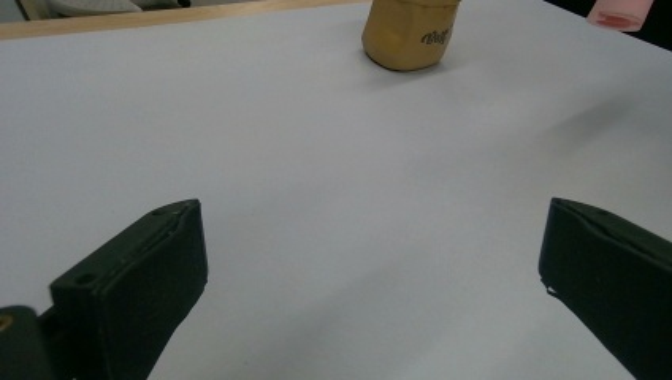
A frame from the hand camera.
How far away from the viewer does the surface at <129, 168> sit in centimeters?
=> about 20cm
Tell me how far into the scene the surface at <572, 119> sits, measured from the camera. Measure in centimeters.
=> about 30cm
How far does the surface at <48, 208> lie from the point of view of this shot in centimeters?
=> about 18cm
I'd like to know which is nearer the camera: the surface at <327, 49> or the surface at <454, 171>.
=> the surface at <454, 171>
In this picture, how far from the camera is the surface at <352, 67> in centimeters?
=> about 32cm
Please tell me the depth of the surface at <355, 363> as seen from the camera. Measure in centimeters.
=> about 14cm
